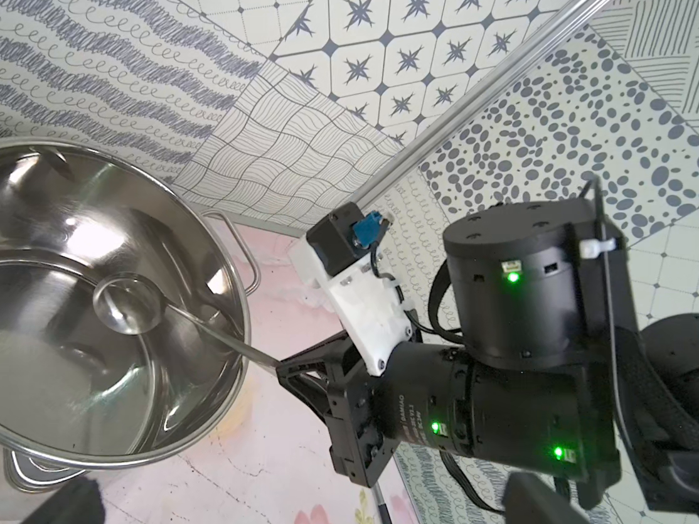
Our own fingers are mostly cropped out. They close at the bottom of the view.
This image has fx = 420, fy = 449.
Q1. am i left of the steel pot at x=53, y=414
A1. Nope

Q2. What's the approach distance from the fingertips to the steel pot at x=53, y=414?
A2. Approx. 23.7 centimetres.

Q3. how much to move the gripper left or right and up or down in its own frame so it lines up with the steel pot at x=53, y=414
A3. Left by 23.9 centimetres, down by 21.9 centimetres.

